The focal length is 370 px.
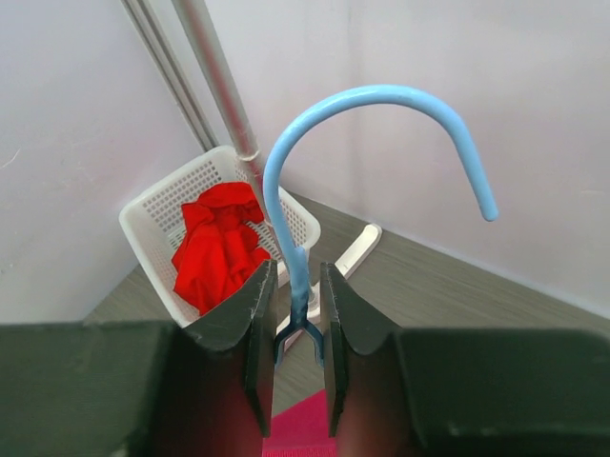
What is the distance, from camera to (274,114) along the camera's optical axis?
63.7cm

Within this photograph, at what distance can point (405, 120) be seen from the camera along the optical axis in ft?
1.589

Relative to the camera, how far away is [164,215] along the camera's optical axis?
76.8cm

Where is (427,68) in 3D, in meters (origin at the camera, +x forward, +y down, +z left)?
(0.412, -0.178, -0.134)

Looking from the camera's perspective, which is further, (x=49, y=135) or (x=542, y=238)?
(x=49, y=135)

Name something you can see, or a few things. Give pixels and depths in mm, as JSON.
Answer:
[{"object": "grey pole", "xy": [214, 67], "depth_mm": 263}, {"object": "white basket", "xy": [152, 224], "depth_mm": 752}, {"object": "red cloth", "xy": [214, 248], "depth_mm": 610}]

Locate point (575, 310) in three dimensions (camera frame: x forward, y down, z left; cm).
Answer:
(53.6, 12.0, -39.1)

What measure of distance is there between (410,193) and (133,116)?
0.508m

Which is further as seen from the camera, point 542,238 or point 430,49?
point 542,238

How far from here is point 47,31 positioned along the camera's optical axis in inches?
20.77

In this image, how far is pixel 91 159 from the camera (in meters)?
0.643

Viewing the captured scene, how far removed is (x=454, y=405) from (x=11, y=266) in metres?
0.754

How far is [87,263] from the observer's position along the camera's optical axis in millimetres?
704

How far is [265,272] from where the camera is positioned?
0.129 meters

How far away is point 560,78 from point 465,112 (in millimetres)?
99

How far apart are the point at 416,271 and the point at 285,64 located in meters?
0.388

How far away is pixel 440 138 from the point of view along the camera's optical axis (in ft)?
1.547

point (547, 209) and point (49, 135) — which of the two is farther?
point (49, 135)
